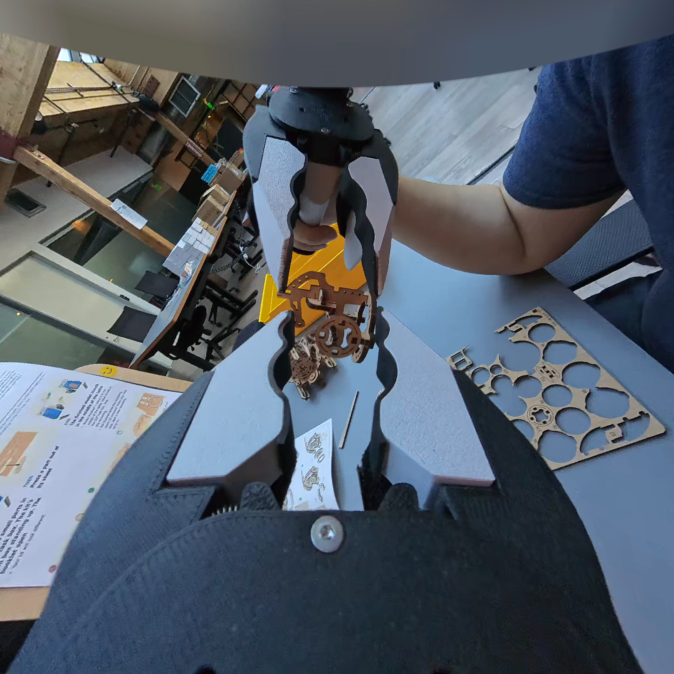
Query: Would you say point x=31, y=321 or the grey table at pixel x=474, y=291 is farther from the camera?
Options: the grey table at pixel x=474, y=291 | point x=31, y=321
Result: point x=31, y=321
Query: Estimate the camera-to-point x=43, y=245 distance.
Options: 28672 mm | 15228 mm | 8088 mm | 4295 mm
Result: 4295 mm
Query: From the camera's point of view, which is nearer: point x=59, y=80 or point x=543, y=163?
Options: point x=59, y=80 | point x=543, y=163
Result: point x=543, y=163
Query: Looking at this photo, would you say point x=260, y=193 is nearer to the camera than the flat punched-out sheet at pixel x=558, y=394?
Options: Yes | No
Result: Yes
